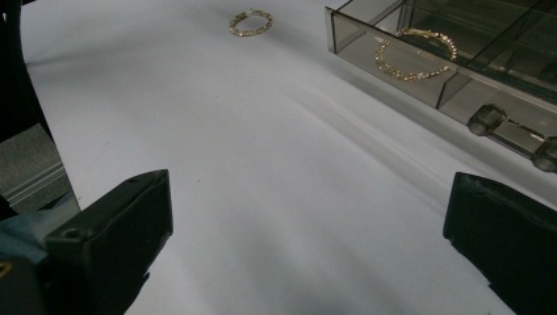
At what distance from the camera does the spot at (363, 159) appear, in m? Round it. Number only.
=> 0.17
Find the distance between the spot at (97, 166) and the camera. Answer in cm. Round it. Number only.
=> 20
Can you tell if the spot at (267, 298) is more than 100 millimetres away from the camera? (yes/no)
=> yes
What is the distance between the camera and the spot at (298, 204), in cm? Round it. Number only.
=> 16
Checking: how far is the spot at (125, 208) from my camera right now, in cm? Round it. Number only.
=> 7
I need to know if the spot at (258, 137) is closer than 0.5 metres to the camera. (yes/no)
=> yes
